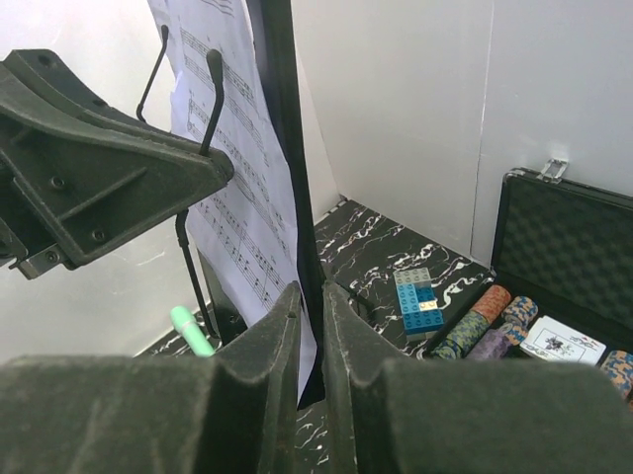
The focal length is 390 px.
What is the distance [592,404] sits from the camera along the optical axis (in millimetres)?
31

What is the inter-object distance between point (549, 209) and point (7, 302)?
884 millimetres

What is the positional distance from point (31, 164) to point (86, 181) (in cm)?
2.3

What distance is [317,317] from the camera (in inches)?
5.42

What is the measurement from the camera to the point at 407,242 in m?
0.844

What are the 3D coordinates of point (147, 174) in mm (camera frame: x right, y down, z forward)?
(-75, -30, 171)

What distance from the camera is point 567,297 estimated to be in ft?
1.981

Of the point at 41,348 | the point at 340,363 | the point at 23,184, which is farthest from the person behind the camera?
the point at 41,348

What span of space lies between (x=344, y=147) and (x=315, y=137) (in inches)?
3.24

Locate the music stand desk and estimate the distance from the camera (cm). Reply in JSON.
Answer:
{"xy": [277, 99], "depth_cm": 9.9}

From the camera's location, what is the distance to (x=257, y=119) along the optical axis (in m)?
0.124

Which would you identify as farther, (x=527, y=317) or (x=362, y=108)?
(x=362, y=108)

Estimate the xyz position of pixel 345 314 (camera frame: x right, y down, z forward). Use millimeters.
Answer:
(8, 20, 108)

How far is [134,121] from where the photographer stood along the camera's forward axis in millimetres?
187

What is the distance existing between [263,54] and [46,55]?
163 mm

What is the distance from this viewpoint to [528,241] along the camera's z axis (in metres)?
0.604

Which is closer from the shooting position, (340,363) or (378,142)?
(340,363)

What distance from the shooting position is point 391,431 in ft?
0.130
